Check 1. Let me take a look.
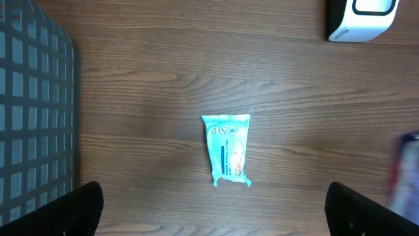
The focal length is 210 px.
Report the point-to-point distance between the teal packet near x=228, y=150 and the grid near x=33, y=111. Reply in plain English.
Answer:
My estimate is 0.278 m.
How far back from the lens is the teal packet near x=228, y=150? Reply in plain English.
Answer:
Looks like 0.370 m.
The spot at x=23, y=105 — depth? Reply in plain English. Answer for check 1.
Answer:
Roughly 0.236 m.
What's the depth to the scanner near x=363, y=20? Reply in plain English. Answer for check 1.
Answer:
The scanner near x=363, y=20 sits about 0.353 m away.
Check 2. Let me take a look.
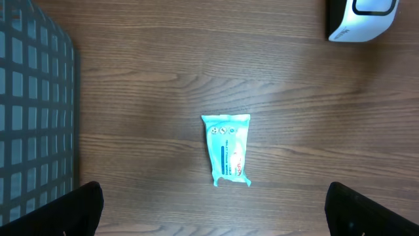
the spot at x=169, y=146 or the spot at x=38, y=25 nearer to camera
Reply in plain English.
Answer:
Going with the spot at x=38, y=25.
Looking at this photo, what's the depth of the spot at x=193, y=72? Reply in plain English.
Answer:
It's 0.403 m away.
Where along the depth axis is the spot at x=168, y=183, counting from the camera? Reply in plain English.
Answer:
Maybe 0.398 m.
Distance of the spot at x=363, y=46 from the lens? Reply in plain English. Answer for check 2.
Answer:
Depth: 0.418 m.
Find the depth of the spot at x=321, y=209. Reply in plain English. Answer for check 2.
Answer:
Roughly 0.090 m.
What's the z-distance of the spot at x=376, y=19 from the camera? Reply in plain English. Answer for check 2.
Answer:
0.353 m, roughly.
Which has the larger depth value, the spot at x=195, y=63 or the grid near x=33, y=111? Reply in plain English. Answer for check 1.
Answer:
The more distant is the spot at x=195, y=63.
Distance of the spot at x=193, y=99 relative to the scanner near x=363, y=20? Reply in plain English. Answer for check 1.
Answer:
roughly 0.319 m
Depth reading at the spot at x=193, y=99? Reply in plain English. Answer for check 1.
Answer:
The camera is 0.402 m from the spot at x=193, y=99.
